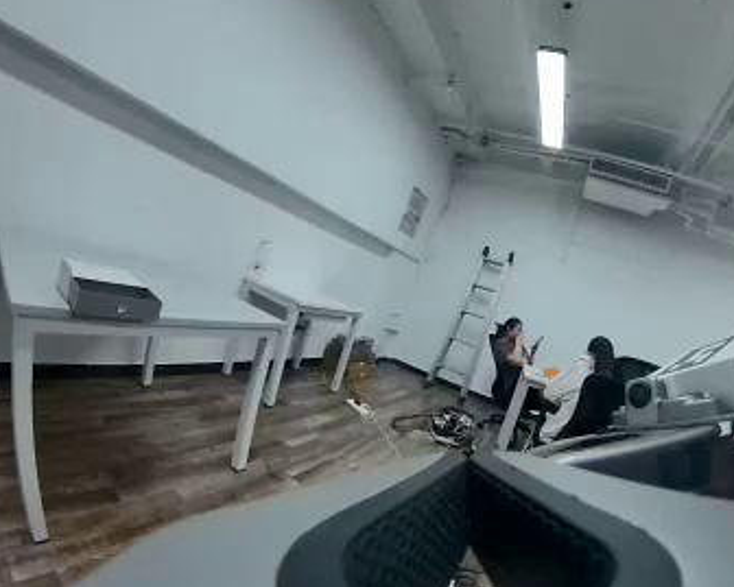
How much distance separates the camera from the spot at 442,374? That's 3.88 m.
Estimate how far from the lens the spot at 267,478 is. Its depth is about 1.55 m.
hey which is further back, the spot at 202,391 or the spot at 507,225 The spot at 507,225 is further away.
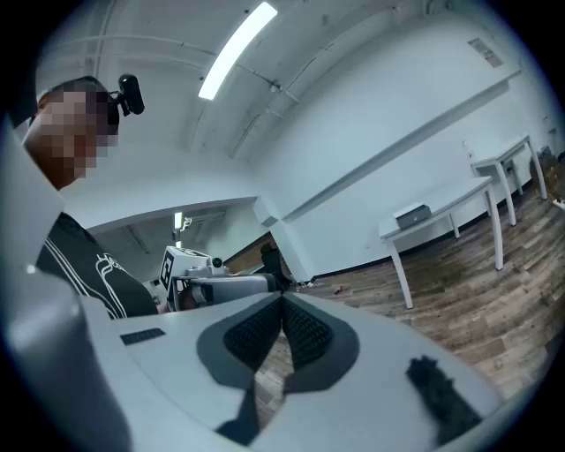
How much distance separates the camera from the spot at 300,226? That's 2.54 m.
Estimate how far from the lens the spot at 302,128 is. Its depth is about 1.84 m.
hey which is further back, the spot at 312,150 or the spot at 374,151 The spot at 312,150 is further away.
